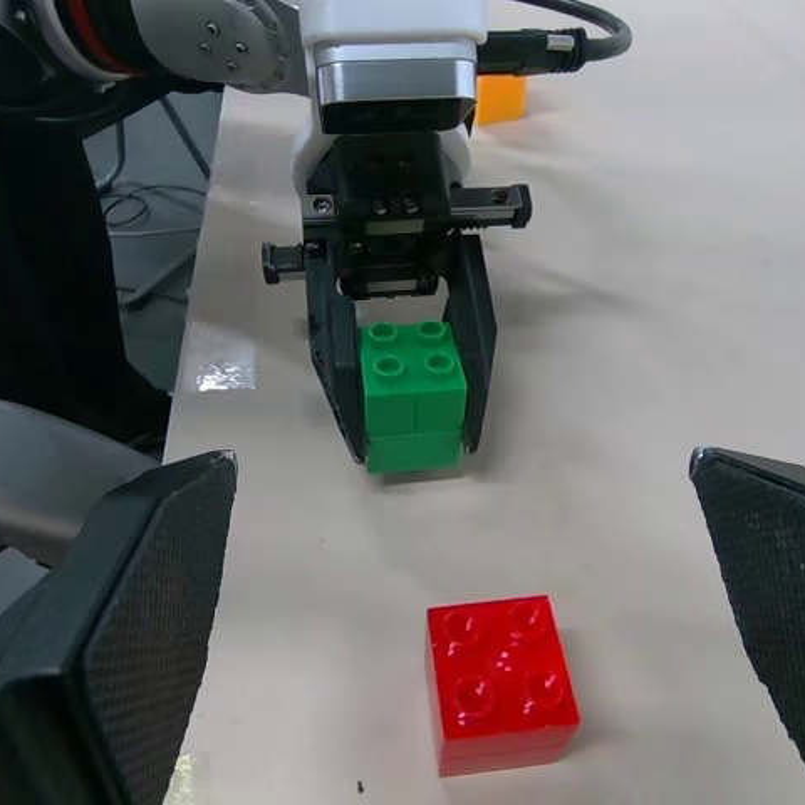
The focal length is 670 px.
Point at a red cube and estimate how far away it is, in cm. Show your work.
Location: (502, 695)
Edges: (491, 602), (511, 767)
Span in pixels = sqrt((511 - 491)^2 + (767 - 602)^2) = 166 px
Physical span ≈ 4.0 cm
Depth = focal length * physical span / span in pixels = 670 * 4.0 / 166 = 16.1 cm
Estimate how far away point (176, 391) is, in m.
0.26
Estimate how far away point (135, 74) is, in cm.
27.5
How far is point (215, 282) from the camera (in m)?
0.30
